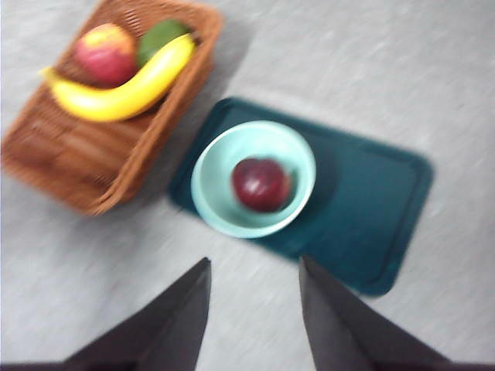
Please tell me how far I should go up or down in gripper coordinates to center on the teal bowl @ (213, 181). down 5.9 centimetres
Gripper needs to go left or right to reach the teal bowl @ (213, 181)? left
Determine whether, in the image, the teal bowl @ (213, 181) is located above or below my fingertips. above
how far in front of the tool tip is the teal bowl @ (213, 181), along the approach 24.4 centimetres
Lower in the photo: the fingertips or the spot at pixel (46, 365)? the spot at pixel (46, 365)
